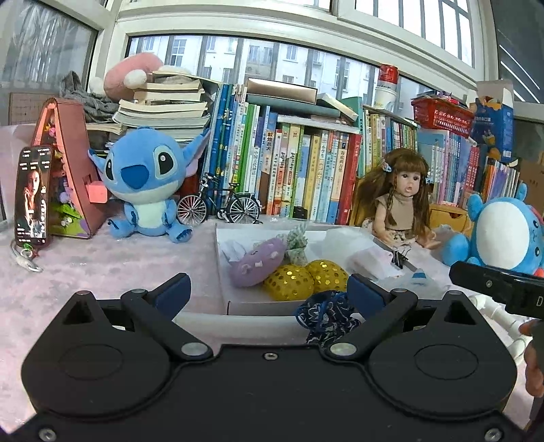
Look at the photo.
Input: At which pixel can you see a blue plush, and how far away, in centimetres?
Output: (x=145, y=183), 35.5 centimeters
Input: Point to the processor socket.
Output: No processor socket in view
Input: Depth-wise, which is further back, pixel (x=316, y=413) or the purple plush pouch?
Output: purple plush pouch
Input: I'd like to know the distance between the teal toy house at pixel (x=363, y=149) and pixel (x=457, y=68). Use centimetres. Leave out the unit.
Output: No teal toy house visible
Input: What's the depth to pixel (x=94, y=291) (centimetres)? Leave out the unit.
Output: 24.6
